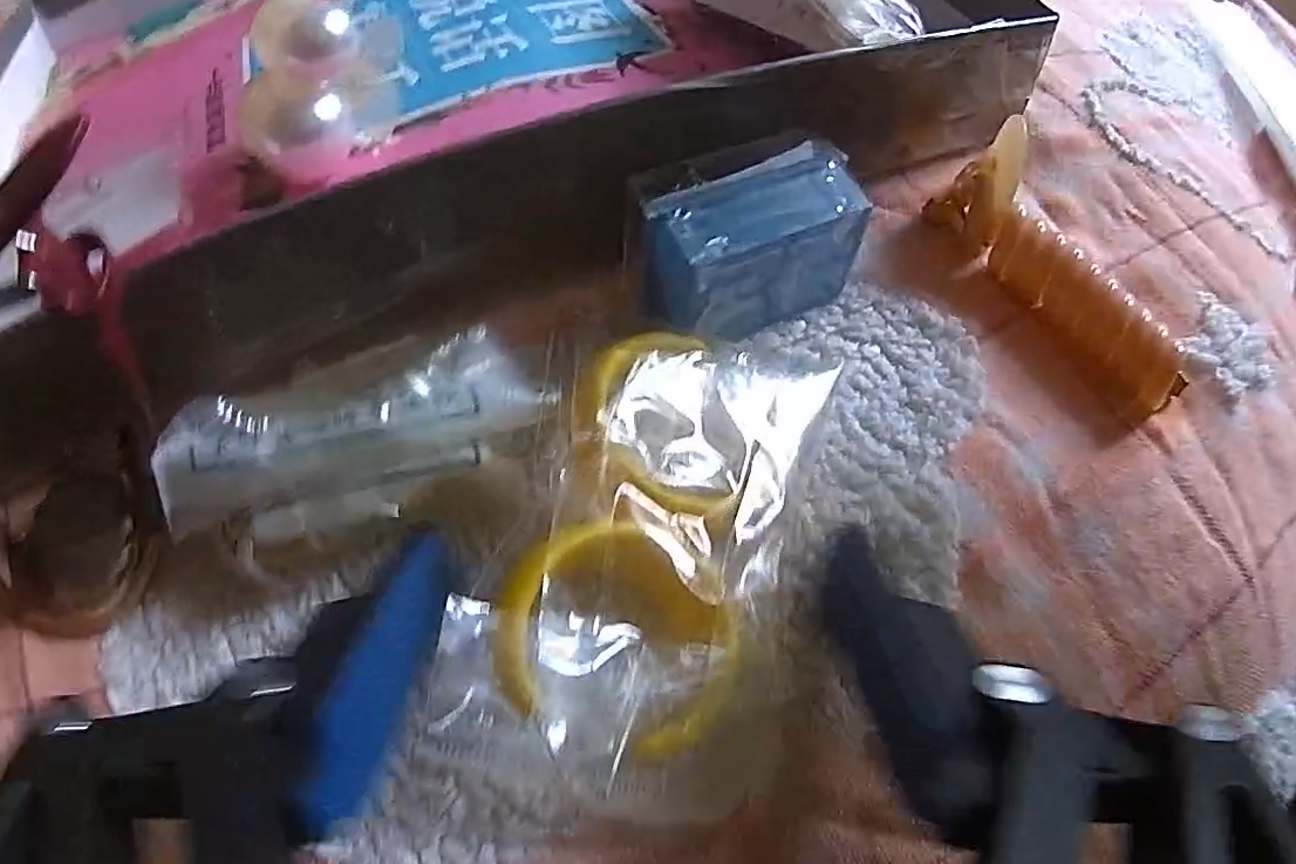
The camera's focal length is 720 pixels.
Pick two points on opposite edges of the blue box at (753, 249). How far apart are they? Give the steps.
Real size ≈ 3.5 cm
Opposite edges: (719, 151), (778, 321)
Apparent size = √((778 − 719)² + (321 − 151)²) = 180 px
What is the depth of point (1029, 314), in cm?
14.8
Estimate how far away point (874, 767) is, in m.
0.095
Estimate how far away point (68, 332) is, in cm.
9.4
